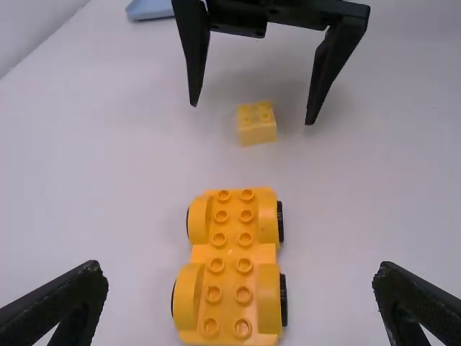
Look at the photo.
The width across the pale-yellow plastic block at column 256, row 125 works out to 31 mm.
